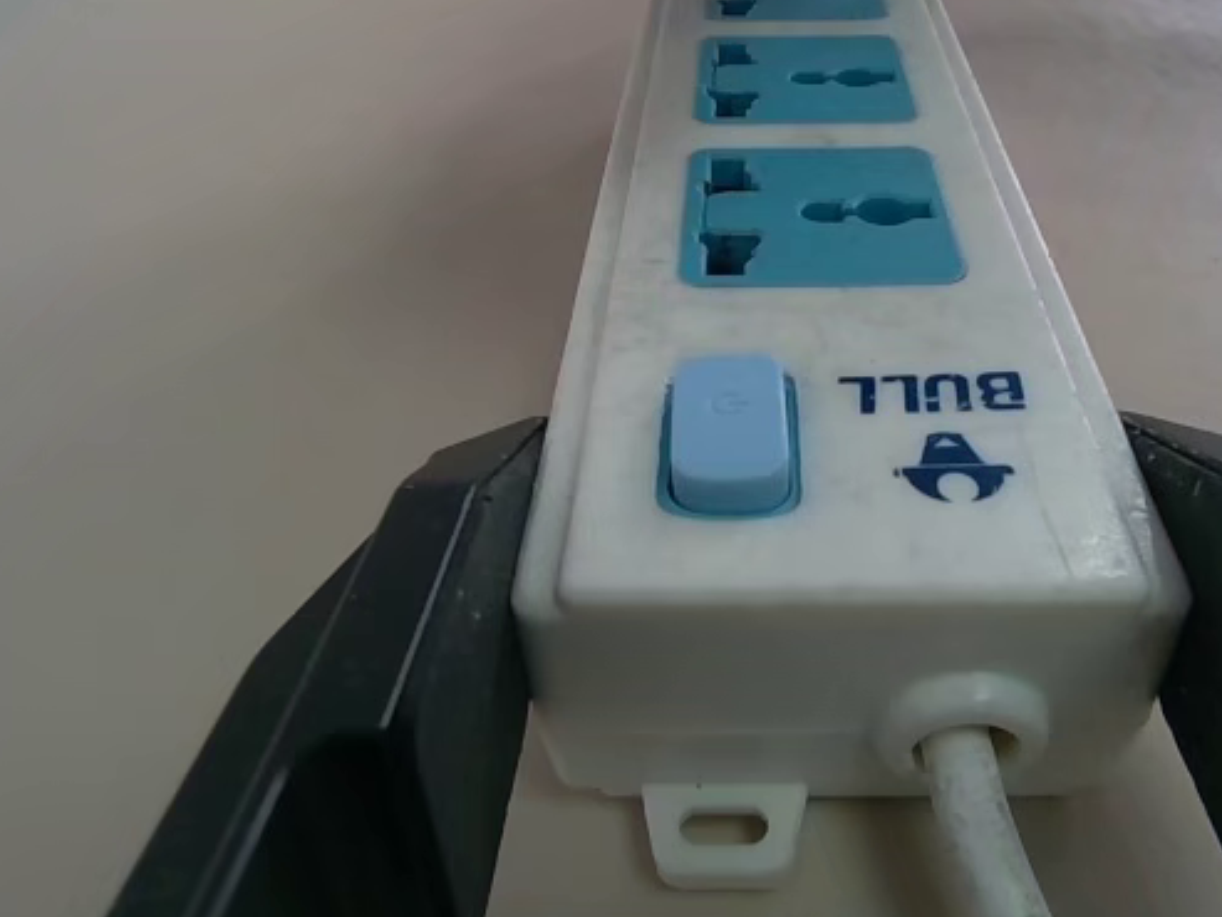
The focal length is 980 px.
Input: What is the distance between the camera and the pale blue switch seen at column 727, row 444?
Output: 0.085 m.
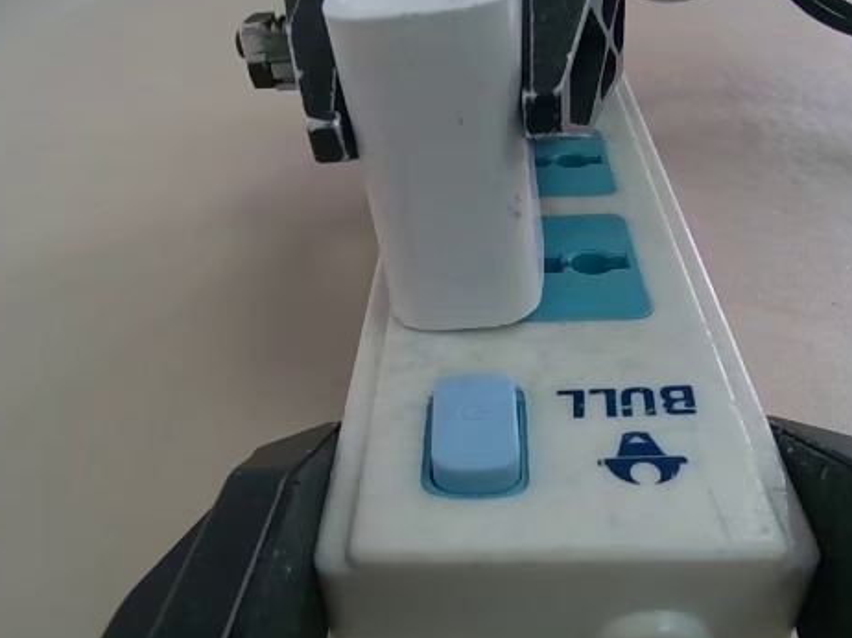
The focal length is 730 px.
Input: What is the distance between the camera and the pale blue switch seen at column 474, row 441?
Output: 0.087 m.
